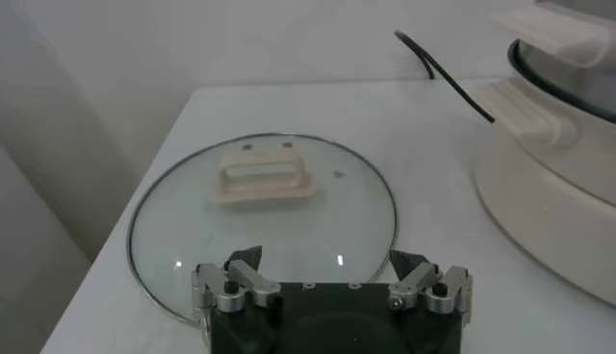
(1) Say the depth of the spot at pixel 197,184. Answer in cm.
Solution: 37.0
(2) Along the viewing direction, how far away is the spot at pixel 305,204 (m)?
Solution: 0.348
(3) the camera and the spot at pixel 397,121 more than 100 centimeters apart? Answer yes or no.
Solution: No.
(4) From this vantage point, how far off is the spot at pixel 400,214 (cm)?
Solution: 34.1
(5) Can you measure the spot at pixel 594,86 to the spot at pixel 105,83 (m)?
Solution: 0.675
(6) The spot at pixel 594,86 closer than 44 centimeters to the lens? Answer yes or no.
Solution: Yes.
